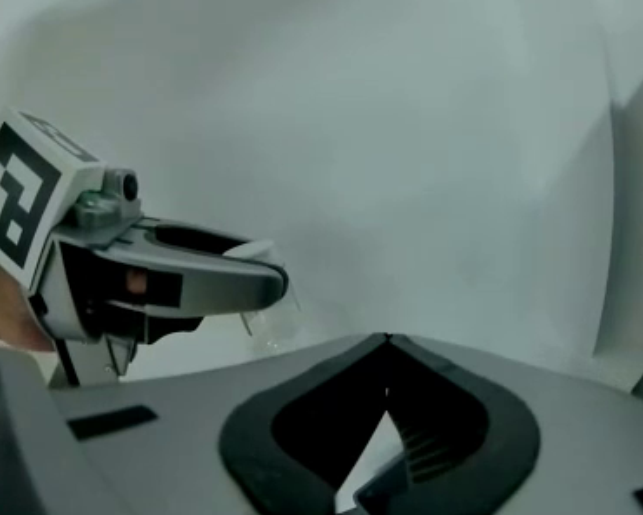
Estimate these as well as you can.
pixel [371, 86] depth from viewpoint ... 0.285 metres
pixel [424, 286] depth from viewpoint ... 0.372 metres
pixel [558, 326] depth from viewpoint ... 0.394 metres
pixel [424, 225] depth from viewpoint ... 0.349 metres
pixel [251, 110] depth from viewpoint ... 0.269 metres
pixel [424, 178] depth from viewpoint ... 0.331 metres
